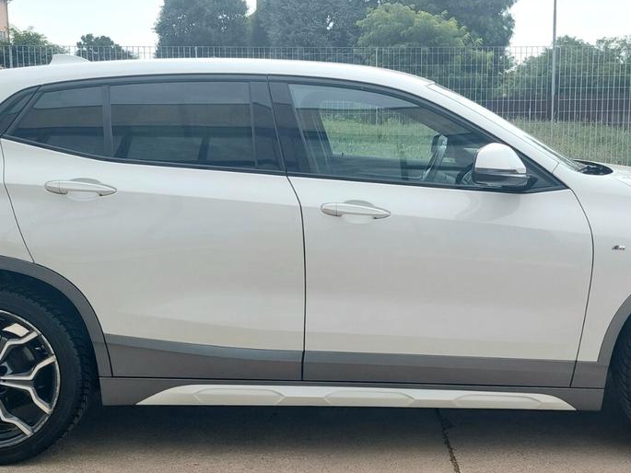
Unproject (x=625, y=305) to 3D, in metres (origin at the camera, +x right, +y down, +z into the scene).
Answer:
(1.25, 0.28, 3.43)

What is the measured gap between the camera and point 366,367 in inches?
137

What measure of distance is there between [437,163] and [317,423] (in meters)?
1.40

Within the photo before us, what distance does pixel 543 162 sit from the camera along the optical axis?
11.6 feet

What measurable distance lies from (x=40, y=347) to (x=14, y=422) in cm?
33

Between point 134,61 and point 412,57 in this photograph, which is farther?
point 412,57

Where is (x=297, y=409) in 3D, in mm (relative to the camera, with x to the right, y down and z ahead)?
(-85, 863, 4288)

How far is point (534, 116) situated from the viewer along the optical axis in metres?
13.0

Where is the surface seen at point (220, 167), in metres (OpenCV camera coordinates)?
(-0.39, -0.28, 3.54)

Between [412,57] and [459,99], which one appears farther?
[412,57]

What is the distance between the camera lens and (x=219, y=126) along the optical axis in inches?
141

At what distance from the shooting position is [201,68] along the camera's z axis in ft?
12.1

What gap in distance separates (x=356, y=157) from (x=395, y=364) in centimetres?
88

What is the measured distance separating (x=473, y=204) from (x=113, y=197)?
144cm

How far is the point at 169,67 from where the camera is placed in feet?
12.1

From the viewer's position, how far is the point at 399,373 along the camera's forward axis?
3.49 m

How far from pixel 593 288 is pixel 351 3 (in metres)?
67.1

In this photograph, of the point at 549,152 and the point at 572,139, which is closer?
the point at 549,152

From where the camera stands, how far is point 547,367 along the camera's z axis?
11.5 ft

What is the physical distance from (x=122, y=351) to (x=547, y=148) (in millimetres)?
2009

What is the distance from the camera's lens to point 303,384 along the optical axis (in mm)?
3527
